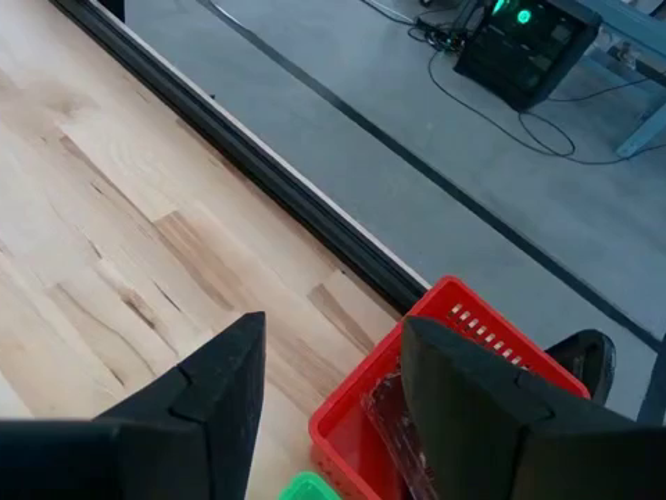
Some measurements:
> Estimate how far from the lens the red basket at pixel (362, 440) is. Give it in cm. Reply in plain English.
Looking through the camera, the red basket at pixel (362, 440) is about 28.3 cm away.
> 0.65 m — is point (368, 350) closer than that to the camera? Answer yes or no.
Yes.
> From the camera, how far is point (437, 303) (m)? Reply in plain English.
The depth of point (437, 303) is 0.313 m.
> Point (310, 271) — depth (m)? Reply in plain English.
Point (310, 271) is at a depth of 0.349 m.
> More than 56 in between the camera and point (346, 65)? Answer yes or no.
Yes.
